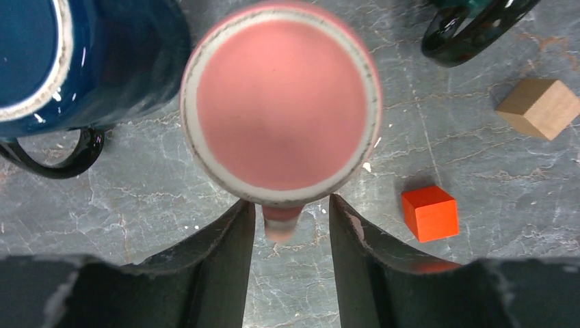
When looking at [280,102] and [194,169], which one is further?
[194,169]

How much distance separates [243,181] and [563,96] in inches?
7.15

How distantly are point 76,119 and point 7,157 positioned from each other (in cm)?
4.8

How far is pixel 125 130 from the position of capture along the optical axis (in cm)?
18.8

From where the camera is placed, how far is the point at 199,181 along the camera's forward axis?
19.8cm

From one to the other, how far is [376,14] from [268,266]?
181 mm

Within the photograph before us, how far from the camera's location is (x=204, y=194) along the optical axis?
7.90 inches

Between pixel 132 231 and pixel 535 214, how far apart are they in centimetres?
28.6

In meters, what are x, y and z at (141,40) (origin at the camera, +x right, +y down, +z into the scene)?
(-0.064, -0.052, 0.123)

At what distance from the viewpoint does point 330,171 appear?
90 millimetres

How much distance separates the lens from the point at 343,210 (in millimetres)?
119

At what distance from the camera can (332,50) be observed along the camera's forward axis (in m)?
0.084

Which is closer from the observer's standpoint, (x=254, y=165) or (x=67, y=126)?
(x=254, y=165)

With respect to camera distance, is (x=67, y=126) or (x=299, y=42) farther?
(x=67, y=126)

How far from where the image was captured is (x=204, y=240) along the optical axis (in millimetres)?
90

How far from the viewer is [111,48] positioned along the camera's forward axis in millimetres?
105

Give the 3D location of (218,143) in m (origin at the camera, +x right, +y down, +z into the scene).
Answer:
(-0.024, -0.006, 0.091)

